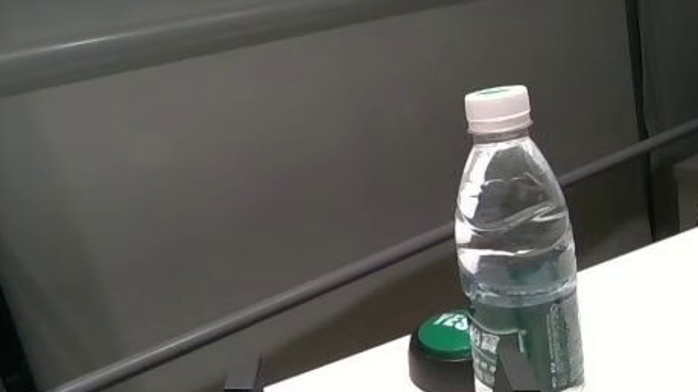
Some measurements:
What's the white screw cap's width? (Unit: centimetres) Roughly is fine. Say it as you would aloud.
three centimetres
